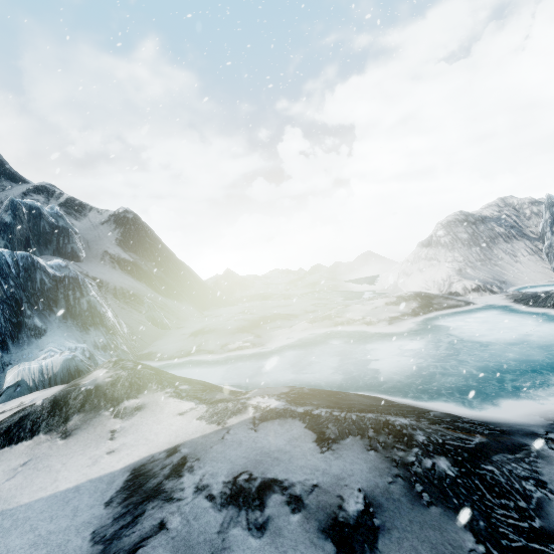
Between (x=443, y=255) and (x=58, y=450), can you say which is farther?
(x=443, y=255)

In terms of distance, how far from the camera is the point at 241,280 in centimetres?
4408

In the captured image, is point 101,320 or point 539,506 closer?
point 539,506

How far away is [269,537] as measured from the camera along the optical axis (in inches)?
129

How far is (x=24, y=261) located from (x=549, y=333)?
21190 mm

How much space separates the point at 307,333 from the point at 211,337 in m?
4.61

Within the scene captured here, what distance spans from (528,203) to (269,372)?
25.9 m

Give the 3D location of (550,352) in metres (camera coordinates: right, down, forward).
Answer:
(7.38, 2.02, 9.05)

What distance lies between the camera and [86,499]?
4.55m

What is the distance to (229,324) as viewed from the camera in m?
17.3

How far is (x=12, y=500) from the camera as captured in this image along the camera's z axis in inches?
190

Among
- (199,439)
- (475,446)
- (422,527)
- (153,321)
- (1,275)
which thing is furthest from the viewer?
(153,321)

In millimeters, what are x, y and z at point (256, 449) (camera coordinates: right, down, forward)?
(-288, 2368, 4547)

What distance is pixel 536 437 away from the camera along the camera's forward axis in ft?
15.8

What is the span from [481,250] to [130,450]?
22900mm

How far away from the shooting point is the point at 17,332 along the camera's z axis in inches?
482

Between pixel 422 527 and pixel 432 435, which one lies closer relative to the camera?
pixel 422 527

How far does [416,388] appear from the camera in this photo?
801cm

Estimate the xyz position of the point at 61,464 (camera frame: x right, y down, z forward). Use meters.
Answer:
(-3.65, 3.15, 5.51)

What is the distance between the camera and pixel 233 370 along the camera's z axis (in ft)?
38.5

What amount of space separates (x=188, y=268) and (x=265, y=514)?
93.4ft

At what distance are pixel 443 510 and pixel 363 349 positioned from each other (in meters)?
8.75

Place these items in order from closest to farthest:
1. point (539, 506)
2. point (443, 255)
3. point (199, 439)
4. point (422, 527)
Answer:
point (422, 527) → point (539, 506) → point (199, 439) → point (443, 255)
